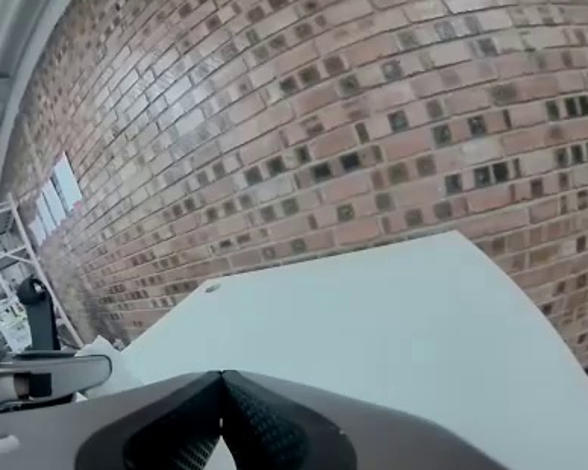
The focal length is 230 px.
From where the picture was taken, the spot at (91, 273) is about 104 centimeters away.
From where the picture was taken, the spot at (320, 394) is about 8 centimeters away.
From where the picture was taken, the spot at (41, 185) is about 95 centimeters away.
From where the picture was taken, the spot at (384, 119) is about 55 centimeters away.
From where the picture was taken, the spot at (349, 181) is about 61 centimeters away.
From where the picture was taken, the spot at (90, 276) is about 106 centimeters away.
